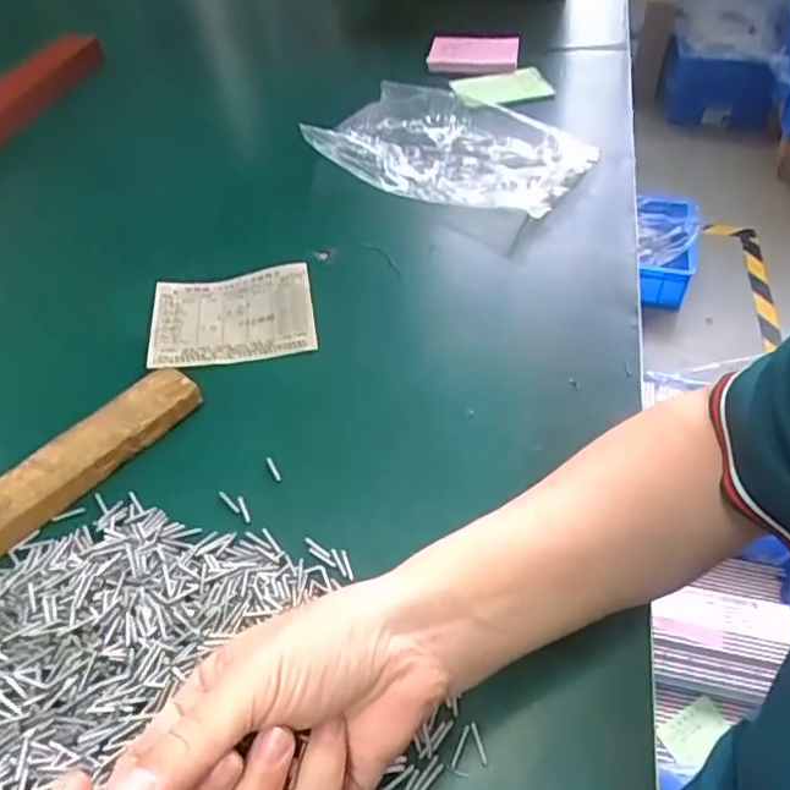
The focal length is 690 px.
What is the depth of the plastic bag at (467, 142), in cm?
62.2
